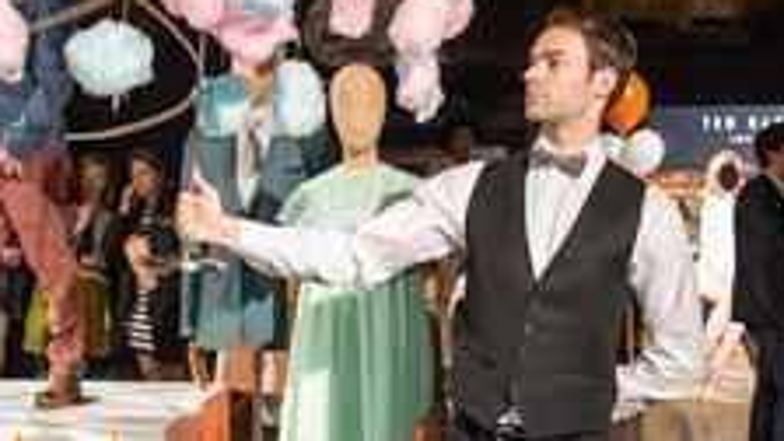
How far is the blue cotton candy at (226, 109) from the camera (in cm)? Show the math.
Endpoints: (224, 73), (224, 137)
True size ≈ 14.2 cm
Apparent size = 137 − 73 = 64 px
Focal length ≈ 1500 px
Depth = focal length × true size ÷ apparent size = 1500 × 14.2 ÷ 64 = 332.8 cm
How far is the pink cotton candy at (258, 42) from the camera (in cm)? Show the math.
Endpoints: (212, 33), (292, 40)
True size ≈ 18.7 cm
Apparent size = √((292 − 212)² + (40 − 33)²) = 80 px
Depth = focal length × true size ÷ apparent size = 1500 × 18.7 ÷ 80 = 350.6 cm
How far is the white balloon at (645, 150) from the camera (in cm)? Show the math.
Endpoints: (644, 127), (644, 179)
True size ≈ 15.8 cm
Apparent size = 179 − 127 = 52 px
Depth = focal length × true size ÷ apparent size = 1500 × 15.8 ÷ 52 = 455.8 cm
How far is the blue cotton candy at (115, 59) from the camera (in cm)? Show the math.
Endpoints: (65, 59), (155, 59)
True size ≈ 19.9 cm
Apparent size = 155 − 65 = 90 px
Depth = focal length × true size ÷ apparent size = 1500 × 19.9 ÷ 90 = 331.7 cm
